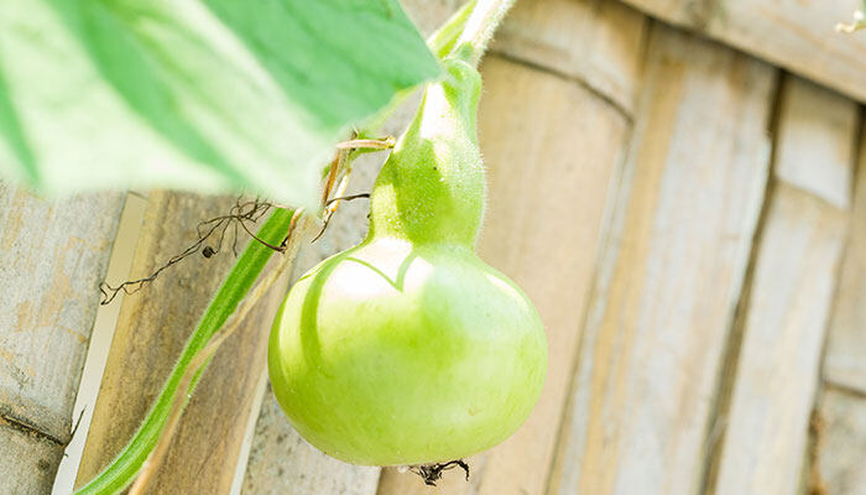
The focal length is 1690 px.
I want the one farther from the camera, the green gourd @ column 413, row 311 or point column 38, row 402.
point column 38, row 402
Depth estimate for point column 476, row 354, please.
approx. 608 millimetres
What distance is point column 476, row 376 from the camera at?
approx. 608 millimetres
What is the depth value of point column 400, row 259?
approx. 632 millimetres
